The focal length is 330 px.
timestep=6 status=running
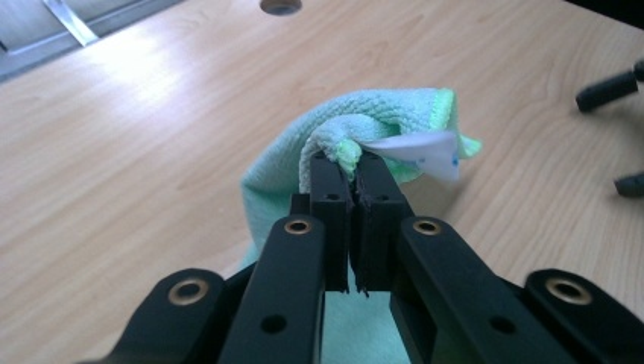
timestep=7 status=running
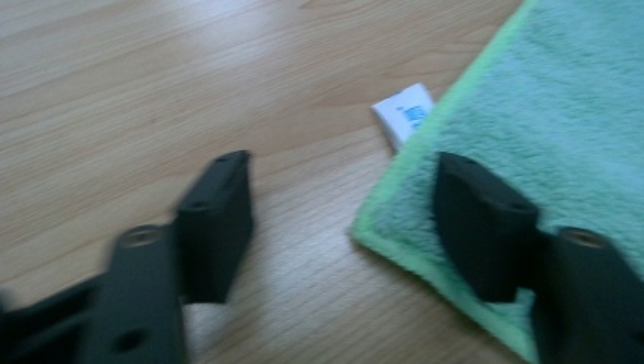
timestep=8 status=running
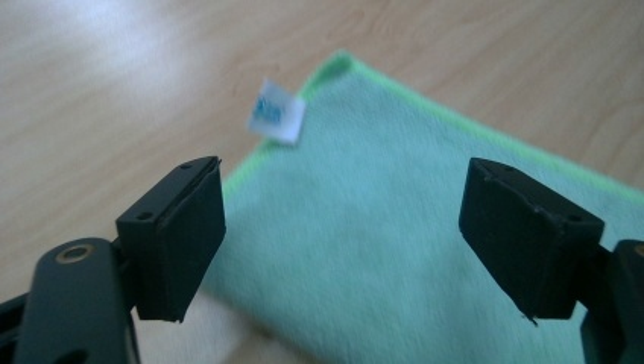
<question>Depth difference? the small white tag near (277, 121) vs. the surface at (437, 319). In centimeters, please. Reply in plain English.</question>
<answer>About 4.2cm.</answer>
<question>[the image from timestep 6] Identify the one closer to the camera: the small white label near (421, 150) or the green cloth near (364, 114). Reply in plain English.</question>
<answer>The small white label is nearer the lens.</answer>
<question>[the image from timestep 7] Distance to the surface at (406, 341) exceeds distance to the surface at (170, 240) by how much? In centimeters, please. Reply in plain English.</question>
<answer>Just about 2.5cm.</answer>
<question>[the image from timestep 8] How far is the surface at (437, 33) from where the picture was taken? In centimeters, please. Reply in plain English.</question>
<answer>Depth: 20.5cm.</answer>
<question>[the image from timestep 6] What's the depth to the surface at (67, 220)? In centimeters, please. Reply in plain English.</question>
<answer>I'd say 22.9cm.</answer>
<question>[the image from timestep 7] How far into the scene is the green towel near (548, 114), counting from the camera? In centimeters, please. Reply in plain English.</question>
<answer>About 12.8cm from the camera.</answer>
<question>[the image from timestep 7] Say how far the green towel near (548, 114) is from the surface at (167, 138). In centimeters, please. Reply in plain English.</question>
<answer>Approximately 14.5cm.</answer>
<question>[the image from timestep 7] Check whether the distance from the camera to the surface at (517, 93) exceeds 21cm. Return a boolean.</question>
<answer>False</answer>
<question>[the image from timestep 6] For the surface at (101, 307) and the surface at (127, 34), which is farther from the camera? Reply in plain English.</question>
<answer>The surface at (127, 34).</answer>
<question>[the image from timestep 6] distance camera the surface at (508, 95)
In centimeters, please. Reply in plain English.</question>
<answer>It's roughly 31.1cm from the lens.</answer>
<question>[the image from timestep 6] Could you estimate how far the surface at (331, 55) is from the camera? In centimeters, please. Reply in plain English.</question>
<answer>Roughly 33.3cm.</answer>
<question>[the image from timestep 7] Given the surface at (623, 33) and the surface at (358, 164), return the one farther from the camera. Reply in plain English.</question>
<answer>I think the surface at (623, 33).</answer>
